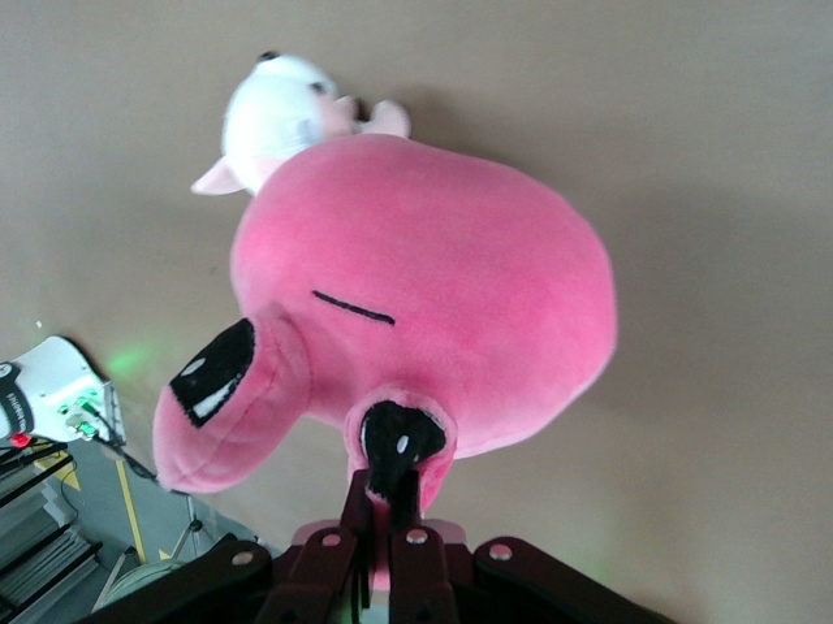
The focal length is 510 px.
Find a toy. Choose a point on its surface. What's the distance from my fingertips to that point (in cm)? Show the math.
Where the fingertips would meet: at (386, 497), depth ≈ 16.4 cm
Toy: at (423, 291), depth ≈ 19.7 cm
Forward = object depth - fingertip depth = 19.7 - 16.4 = 3.3 cm
Right of the fingertips ≈ 1.2 cm
Down from the fingertips ≈ -6.8 cm
Distance = √(forward² + right² + down²) = √(3.3² + 1.2² + (-6.8)²) = 7.7 cm
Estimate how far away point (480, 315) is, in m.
0.20
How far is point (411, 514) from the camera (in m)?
0.13
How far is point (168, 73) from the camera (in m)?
0.60
